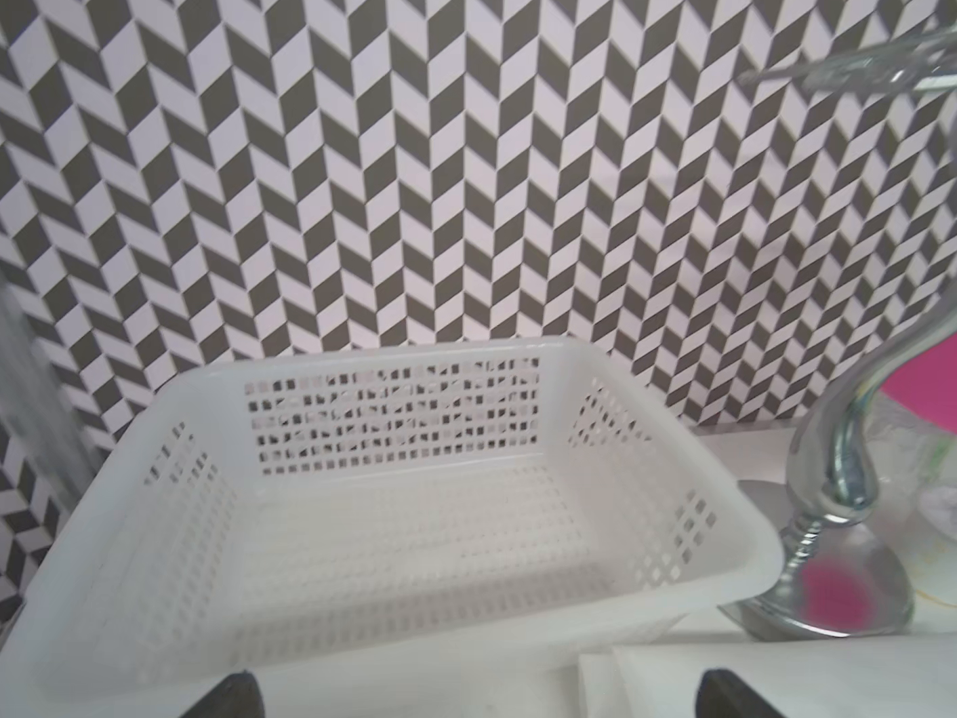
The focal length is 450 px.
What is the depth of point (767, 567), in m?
0.216
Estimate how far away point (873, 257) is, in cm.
44.3
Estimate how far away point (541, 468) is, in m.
0.432
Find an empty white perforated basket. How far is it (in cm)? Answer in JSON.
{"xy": [394, 426], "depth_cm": 40.6}
